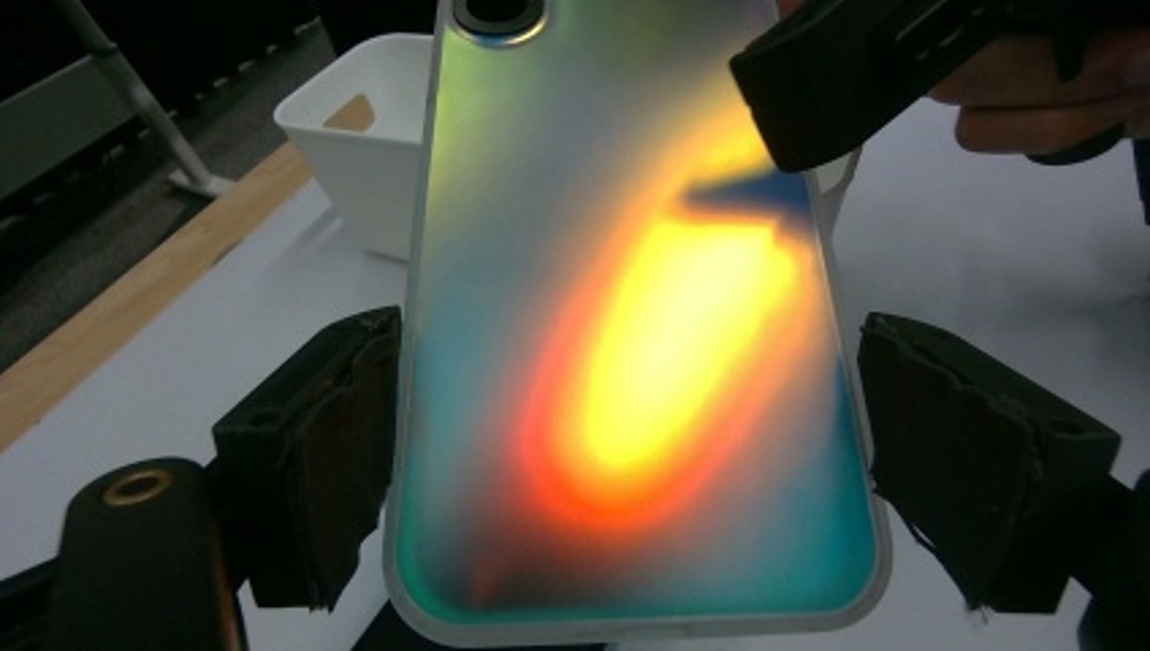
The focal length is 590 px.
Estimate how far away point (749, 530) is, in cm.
8.1
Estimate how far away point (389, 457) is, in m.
0.082
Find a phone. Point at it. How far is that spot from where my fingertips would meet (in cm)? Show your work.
Where the fingertips would meet: pixel (627, 336), depth ≈ 11.2 cm
Phone: pixel (633, 500), depth ≈ 8.1 cm
Ahead = object depth - fingertip depth = 8.1 - 11.2 = -3.1 cm
Right of the fingertips ≈ -0.2 cm
Down from the fingertips ≈ 2.2 cm
Distance = √(ahead² + right² + down²) = √((-3.1)² + (-0.2)² + 2.2²) = 3.8 cm
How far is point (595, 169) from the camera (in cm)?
9.7
